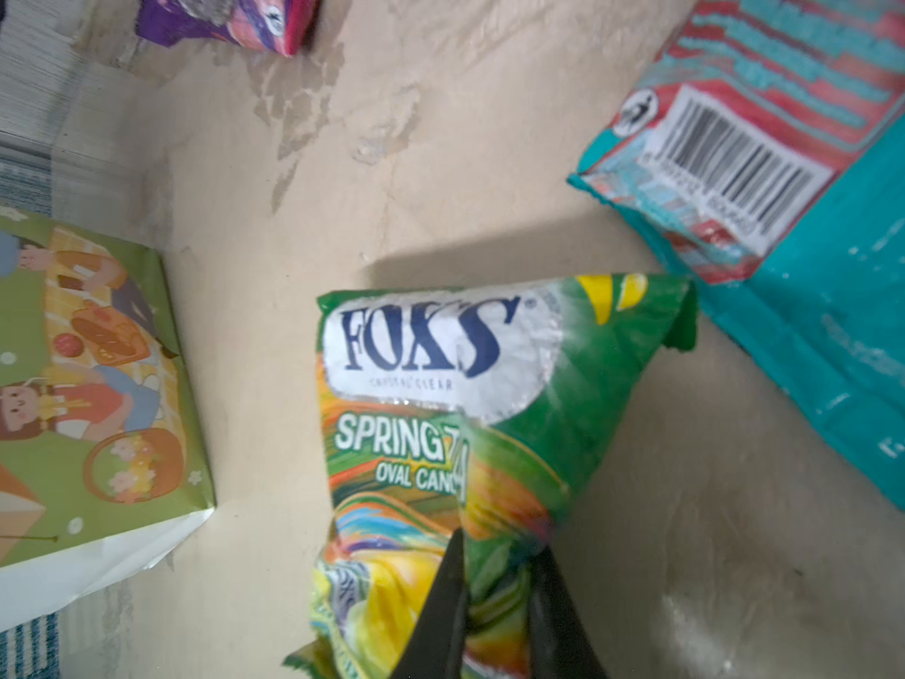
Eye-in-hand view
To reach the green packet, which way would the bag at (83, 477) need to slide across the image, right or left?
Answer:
Right.
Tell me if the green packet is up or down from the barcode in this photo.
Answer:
Down.
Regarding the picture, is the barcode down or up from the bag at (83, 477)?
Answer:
Up.
